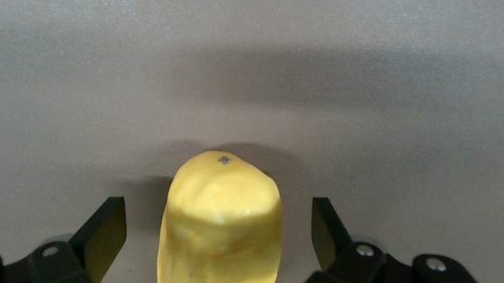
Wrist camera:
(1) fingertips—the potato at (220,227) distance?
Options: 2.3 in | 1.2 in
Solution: 1.2 in
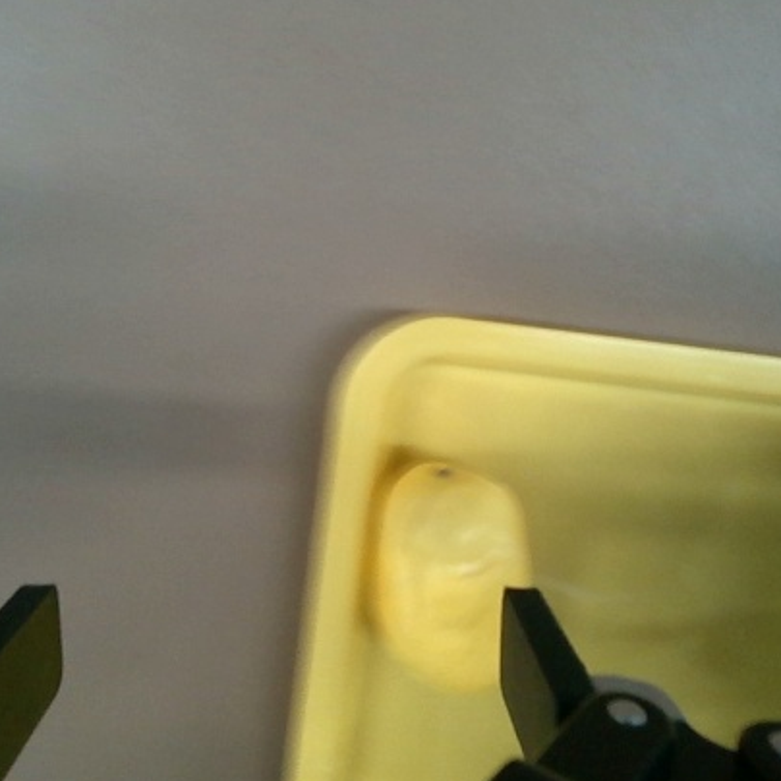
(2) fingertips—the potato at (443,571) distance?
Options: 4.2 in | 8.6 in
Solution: 4.2 in
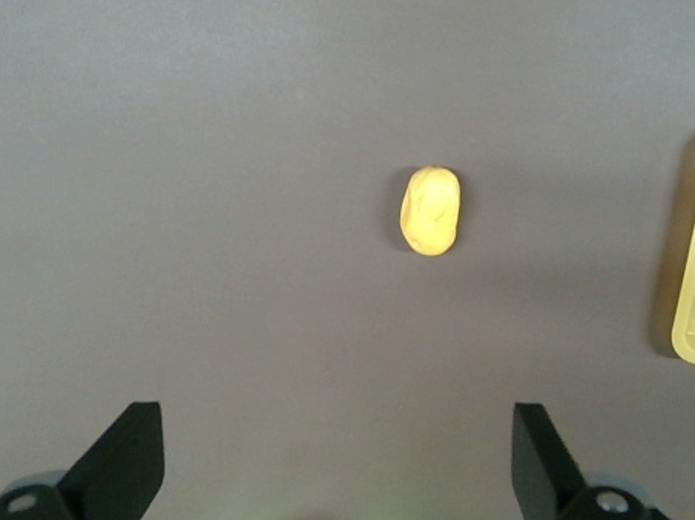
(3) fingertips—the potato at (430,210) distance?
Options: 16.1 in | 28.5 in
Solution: 16.1 in
